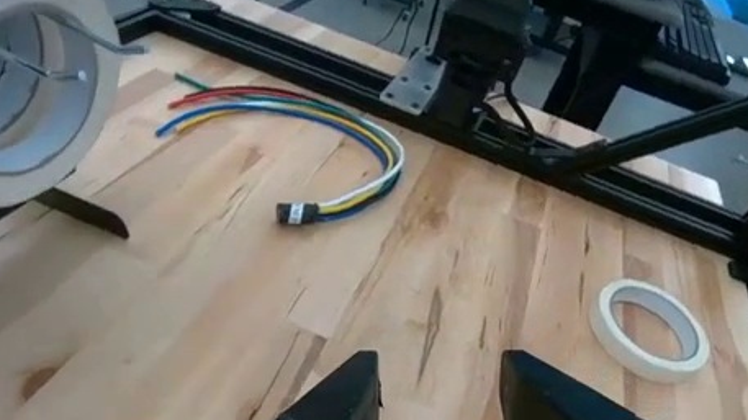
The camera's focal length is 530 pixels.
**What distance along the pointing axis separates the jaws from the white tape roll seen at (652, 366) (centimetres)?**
About 27.7 centimetres

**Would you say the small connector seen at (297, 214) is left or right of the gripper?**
Left

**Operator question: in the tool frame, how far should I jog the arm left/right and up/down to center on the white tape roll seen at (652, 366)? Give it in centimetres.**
19.1 centimetres to the right, 14.6 centimetres down

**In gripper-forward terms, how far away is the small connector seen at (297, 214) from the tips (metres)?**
About 0.339 metres

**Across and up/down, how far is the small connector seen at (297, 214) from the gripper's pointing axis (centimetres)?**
9.5 centimetres to the left, 3.8 centimetres down

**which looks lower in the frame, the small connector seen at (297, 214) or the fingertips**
The fingertips

